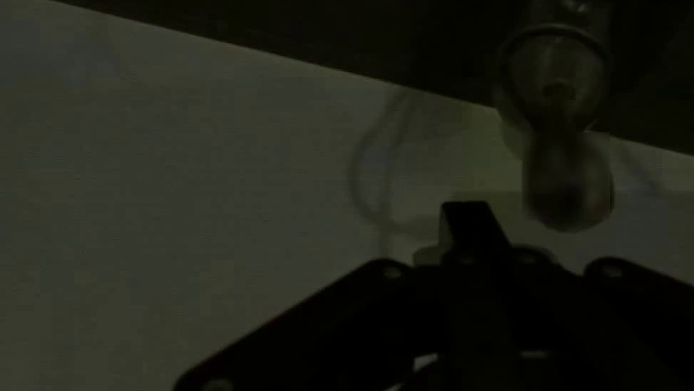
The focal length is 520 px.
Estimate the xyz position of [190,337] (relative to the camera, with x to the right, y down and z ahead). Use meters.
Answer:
(-0.093, 0.085, 0.320)

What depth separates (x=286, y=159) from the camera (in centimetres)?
35.0

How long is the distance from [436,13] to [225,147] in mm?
172

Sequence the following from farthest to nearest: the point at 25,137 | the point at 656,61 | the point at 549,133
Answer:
the point at 25,137 → the point at 656,61 → the point at 549,133

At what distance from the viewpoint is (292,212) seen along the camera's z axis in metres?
0.337

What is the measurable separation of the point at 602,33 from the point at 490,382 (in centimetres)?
18.9

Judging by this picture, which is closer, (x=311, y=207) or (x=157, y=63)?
(x=311, y=207)

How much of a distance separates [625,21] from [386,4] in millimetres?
158

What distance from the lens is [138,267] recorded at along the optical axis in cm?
33.8

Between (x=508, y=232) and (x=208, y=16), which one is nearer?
(x=508, y=232)

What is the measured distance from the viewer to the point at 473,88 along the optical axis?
0.341 meters

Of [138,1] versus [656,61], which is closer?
[656,61]

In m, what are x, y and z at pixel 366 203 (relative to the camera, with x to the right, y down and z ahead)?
(0.013, 0.005, 0.333)

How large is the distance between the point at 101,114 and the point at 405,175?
0.720 ft

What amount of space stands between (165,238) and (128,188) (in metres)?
0.046

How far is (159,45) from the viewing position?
39.3 centimetres

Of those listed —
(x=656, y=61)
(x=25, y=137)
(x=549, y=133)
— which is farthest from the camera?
(x=25, y=137)

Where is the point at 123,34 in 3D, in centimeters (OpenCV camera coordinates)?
(-16.7, -12.1, 40.1)

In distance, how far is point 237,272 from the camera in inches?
12.97

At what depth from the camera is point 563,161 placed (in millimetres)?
151

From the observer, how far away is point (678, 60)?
313 millimetres

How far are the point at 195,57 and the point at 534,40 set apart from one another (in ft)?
0.838

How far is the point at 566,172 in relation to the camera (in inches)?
5.86
